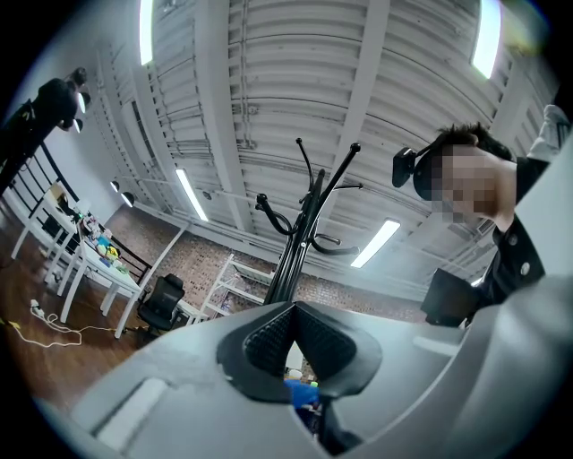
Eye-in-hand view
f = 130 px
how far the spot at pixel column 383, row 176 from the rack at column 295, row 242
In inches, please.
73.4 in
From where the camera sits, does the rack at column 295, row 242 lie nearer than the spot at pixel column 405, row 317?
yes
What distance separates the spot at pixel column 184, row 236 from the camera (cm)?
329.4 cm
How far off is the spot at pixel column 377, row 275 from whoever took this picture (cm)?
266.3 cm
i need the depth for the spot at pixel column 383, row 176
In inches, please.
59.0 in
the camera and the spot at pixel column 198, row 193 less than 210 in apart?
yes
